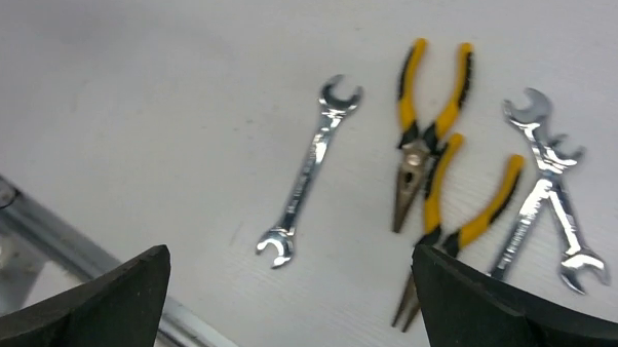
Which side of the silver edge strip at <197, 341> is the wrench at <334, 110> on in the image, left or right?
A) right B) left
A)
quick one: in the image, would the silver edge strip at <197, 341> go down or up to get to the wrench at <334, 110>?
A) down B) up
B)
